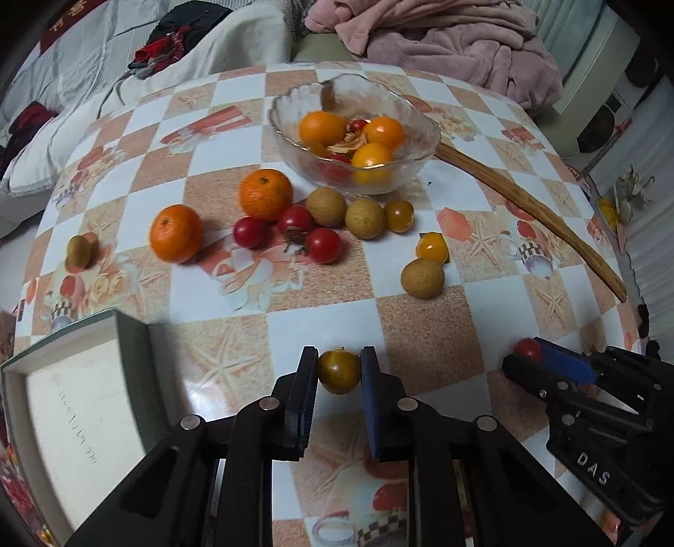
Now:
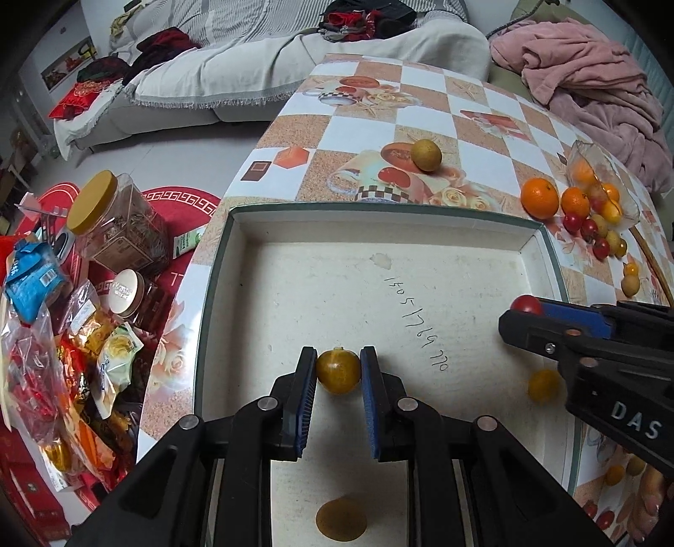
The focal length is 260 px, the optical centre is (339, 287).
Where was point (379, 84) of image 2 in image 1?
[102, 152]
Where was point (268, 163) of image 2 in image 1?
[24, 301]
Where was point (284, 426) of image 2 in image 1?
on the gripper
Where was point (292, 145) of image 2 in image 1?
[32, 277]
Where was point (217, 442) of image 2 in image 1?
on the gripper
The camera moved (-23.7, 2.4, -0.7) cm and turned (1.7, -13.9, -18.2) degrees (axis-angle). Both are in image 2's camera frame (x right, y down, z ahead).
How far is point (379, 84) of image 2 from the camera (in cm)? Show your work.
Match in image 1: (102, 152)
Lens distortion: too large to triangulate
Estimated depth ≈ 26.5 cm
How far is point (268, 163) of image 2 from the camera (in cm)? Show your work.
Match in image 1: (24, 301)
Lens distortion: too large to triangulate
Estimated depth ≈ 20.2 cm
